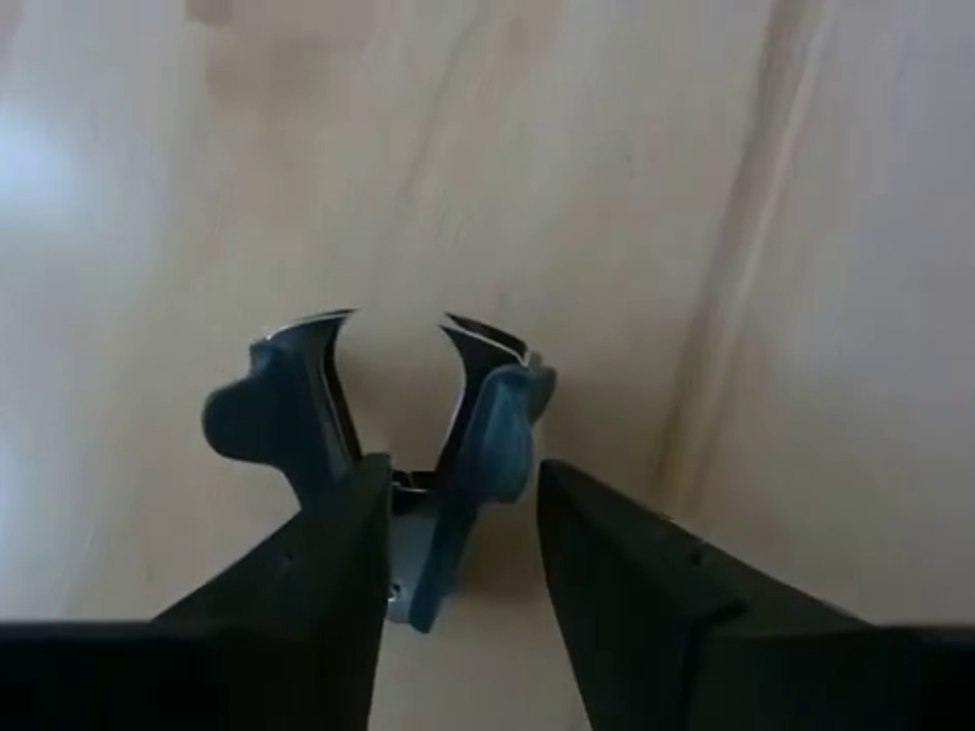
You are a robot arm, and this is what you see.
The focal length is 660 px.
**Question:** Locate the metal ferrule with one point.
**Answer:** The camera can't see the metal ferrule from here.

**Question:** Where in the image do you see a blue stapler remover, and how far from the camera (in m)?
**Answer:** x=504, y=435, 0.11 metres

